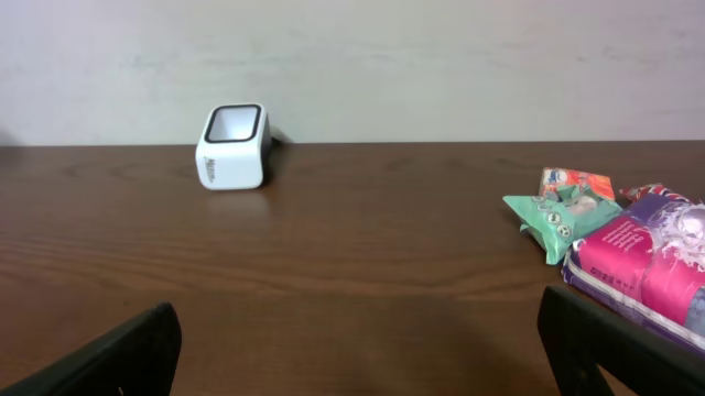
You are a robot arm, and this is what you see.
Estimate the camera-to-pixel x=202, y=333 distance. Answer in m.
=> 0.290 metres
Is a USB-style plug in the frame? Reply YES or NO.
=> NO
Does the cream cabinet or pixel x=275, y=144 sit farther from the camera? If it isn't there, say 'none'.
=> none
